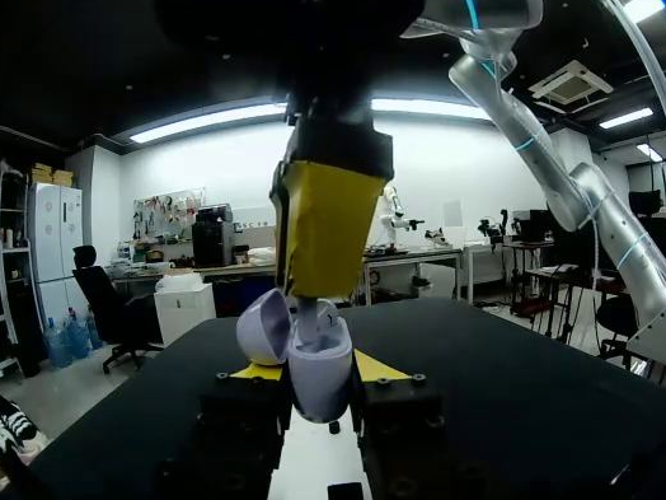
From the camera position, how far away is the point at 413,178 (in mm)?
3182

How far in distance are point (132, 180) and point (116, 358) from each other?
2550mm

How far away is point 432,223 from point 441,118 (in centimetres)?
153.2

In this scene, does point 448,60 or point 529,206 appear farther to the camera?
point 529,206

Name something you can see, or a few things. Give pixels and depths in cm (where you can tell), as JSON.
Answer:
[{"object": "small white earbud", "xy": [324, 311]}, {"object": "lavender earbud case", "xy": [319, 369], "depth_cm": 8.3}]

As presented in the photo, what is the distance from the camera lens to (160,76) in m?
2.379

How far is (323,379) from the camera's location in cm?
8.4

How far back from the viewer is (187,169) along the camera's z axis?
3.026 metres

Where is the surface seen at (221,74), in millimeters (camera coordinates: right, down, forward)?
(-1319, -2120, 2522)

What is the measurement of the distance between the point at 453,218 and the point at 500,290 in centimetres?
144.1

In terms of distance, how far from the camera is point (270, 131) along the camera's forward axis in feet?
10.203

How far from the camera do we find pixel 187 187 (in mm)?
3019

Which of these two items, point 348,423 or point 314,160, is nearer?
point 314,160

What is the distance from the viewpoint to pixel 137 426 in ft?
0.643

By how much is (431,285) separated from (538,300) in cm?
135.6

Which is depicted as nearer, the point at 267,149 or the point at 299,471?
the point at 299,471

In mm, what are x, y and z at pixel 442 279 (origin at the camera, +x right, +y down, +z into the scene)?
(1290, 340, 2953)

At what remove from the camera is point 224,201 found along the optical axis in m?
3.044
